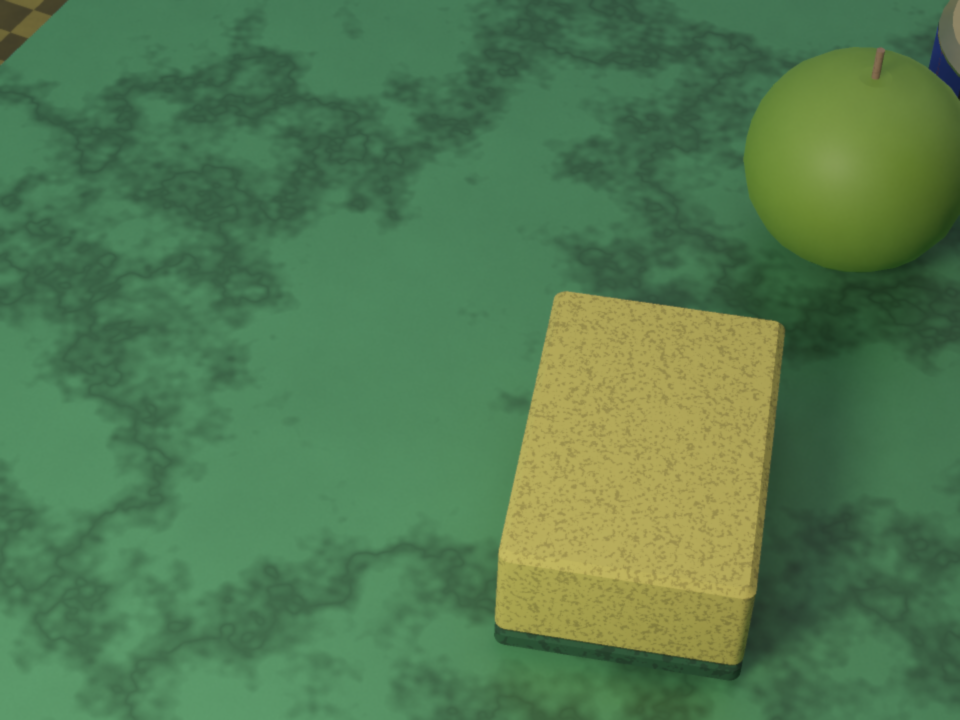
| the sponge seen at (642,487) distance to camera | 57.7cm. |
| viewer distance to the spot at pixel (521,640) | 58.2cm. |
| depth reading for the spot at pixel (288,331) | 66.7cm. |
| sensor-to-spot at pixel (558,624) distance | 57.5cm. |
